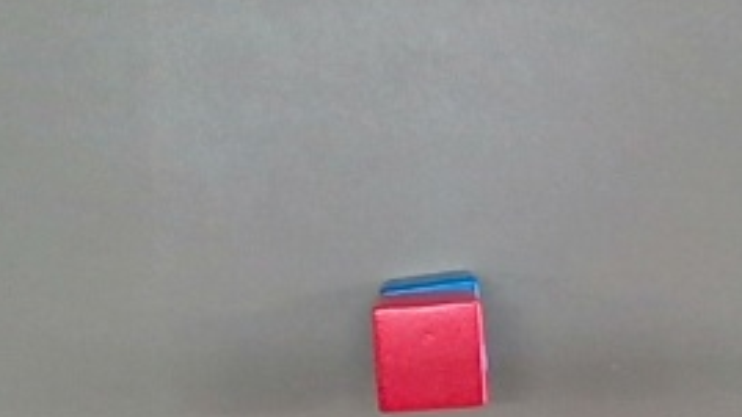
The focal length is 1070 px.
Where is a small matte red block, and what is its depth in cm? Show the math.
Position in the image: (431, 365)
Edge pixels: (430, 296), (430, 410)
Apparent span = 410 - 296 = 114 px
Real span ≈ 5.1 cm
Depth = focal length × real span / apparent span = 1070 × 5.1 / 114 = 47.9 cm
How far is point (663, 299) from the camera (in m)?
0.581
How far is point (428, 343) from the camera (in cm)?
47.9
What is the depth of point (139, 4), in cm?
56.5
